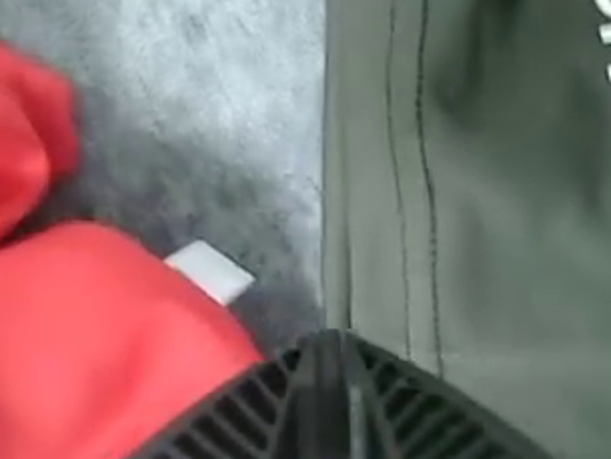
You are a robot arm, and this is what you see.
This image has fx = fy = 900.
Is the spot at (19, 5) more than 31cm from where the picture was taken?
nope
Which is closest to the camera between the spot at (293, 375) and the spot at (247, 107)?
spot at (293, 375)
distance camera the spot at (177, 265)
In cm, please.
18.6
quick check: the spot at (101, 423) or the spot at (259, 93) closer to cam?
spot at (101, 423)
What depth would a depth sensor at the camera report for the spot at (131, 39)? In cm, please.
20.5
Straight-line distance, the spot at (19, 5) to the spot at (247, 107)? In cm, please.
5.6
